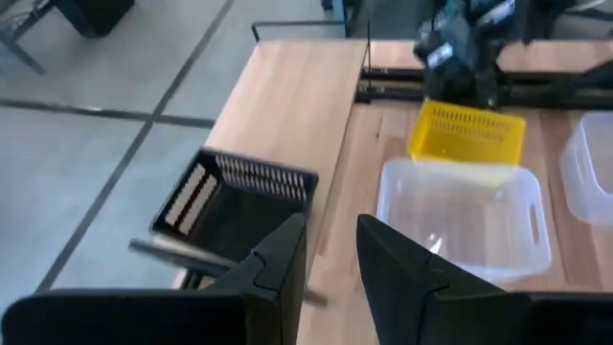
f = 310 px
Pixel 554,210 sits 44.5 cm from the camera.
In the comparison between pixel 111,258 and pixel 532,182, the closer to the camera is pixel 532,182.
Of pixel 553,167 and pixel 329,127, the one sitting further away is pixel 553,167.
The estimated depth of pixel 250,132 from the camera is 43.9 cm.
Pixel 462,168 lies at roughly 44.2 cm from the camera.
Measured point to point, pixel 250,132 and pixel 462,168 are 30.6 cm apart.
